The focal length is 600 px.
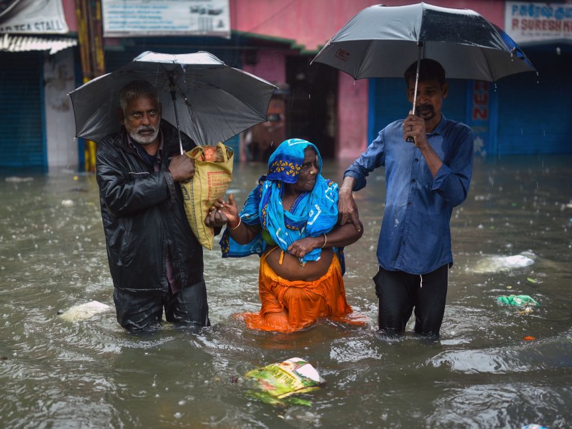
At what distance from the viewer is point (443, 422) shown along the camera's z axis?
2.91 metres

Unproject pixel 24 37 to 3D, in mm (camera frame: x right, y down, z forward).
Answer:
(-5745, -3898, 13170)

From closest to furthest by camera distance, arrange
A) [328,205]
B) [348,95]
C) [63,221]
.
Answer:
[328,205]
[63,221]
[348,95]

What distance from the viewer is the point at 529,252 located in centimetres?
670

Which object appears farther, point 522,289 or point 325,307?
point 522,289

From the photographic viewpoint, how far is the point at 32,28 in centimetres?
1328

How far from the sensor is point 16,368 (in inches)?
137

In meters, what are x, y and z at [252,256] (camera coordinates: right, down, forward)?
(-0.37, 0.48, 6.83)

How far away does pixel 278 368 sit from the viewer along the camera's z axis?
3312 mm

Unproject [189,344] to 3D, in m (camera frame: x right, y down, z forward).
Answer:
(-0.60, 0.81, 3.75)

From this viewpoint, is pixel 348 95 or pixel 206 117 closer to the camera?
pixel 206 117

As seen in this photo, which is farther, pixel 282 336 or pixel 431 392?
pixel 282 336

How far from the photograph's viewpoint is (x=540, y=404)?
3057 millimetres

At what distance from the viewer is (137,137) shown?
134 inches

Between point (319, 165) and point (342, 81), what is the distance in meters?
13.9

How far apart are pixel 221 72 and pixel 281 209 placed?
3.01ft

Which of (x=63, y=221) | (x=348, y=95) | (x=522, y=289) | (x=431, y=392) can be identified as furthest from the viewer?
(x=348, y=95)

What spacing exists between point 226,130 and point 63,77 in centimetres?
1285

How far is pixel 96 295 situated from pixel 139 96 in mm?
2496

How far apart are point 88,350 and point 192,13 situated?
12.2 m

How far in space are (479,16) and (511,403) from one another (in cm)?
209

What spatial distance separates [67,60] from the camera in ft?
49.9

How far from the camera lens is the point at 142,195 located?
10.7 feet
